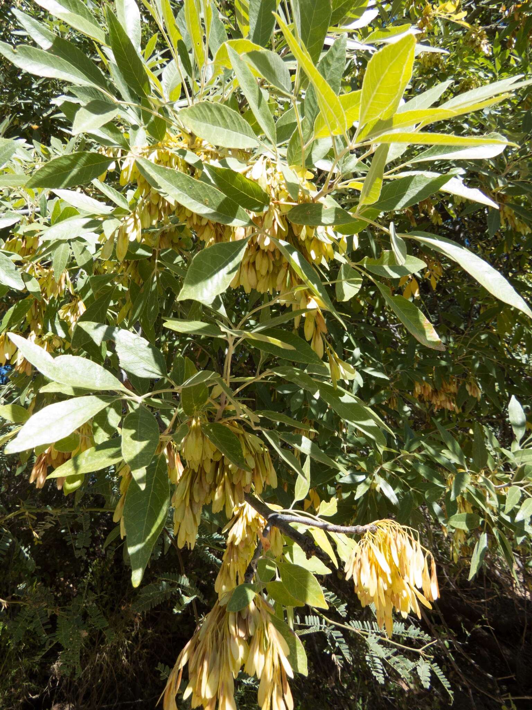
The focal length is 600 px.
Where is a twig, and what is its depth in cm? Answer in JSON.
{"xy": [311, 522], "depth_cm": 56.7}
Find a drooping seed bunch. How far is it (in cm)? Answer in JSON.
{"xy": [215, 478], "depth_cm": 54.0}
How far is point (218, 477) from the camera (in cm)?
53.8
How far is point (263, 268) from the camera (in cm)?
48.7
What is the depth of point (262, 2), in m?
0.512
